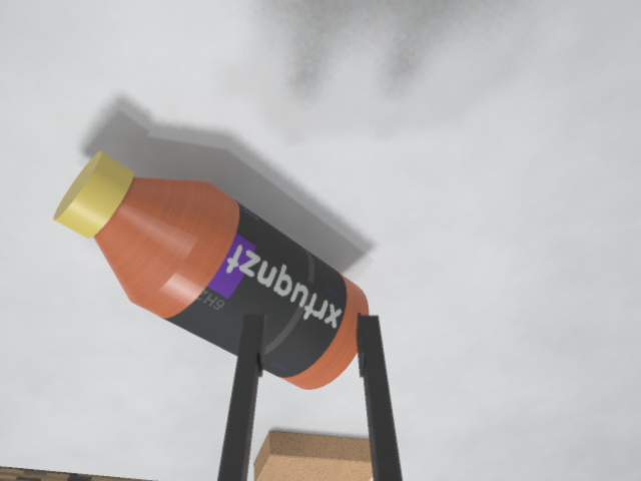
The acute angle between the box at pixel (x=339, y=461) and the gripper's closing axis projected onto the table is 18°.
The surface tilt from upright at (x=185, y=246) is 43°.
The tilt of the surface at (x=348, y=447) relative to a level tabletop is 90°.
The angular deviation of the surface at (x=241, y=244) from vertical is 27°.
